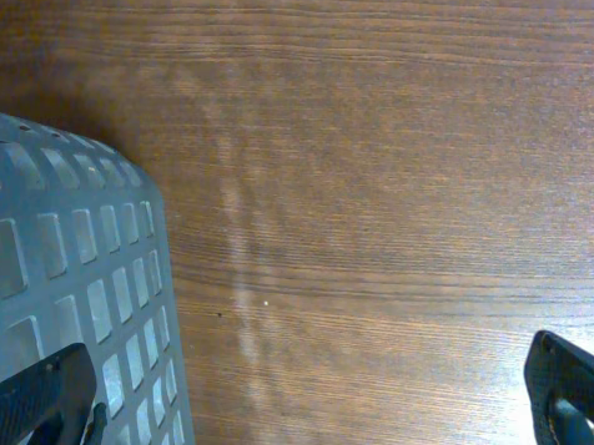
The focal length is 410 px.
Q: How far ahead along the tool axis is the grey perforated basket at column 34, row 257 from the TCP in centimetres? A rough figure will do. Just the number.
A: 6
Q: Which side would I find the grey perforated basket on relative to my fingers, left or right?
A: left
